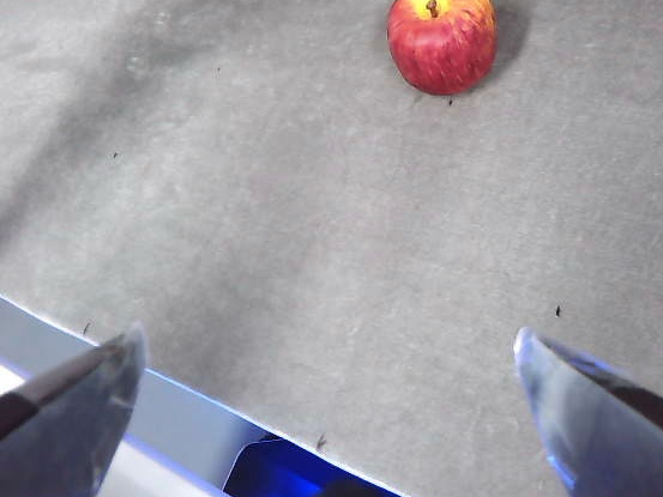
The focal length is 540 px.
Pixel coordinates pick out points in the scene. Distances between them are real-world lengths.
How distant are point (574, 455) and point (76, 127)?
1.747ft

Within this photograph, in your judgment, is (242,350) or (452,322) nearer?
(452,322)

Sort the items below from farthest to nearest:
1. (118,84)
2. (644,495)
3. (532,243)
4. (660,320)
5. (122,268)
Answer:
(118,84)
(122,268)
(532,243)
(660,320)
(644,495)

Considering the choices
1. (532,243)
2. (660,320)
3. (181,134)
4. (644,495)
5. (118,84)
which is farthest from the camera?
(118,84)

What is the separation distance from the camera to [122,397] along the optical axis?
117 millimetres

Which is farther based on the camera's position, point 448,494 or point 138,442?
point 138,442

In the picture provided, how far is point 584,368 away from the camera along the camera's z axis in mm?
110

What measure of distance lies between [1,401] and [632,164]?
342 millimetres

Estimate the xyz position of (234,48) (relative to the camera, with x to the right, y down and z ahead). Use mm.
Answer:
(-87, -179, 483)

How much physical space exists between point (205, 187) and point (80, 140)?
0.16 meters

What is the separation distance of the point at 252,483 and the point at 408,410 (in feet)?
2.32

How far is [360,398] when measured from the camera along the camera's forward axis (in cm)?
33.8

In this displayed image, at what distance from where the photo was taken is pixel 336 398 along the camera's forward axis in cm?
34.4

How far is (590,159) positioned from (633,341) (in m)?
0.11

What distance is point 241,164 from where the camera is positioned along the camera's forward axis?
1.424 ft

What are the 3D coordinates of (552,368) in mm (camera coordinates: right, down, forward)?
(47, 26, 116)

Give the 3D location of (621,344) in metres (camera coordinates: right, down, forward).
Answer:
(0.158, 0.052, 0.297)

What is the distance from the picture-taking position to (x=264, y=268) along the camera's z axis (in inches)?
15.52

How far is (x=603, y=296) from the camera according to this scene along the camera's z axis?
1.011 feet

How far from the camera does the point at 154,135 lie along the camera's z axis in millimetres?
481

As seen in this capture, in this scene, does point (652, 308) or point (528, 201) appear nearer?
point (652, 308)

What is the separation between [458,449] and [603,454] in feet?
0.73

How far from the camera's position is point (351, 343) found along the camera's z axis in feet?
1.16
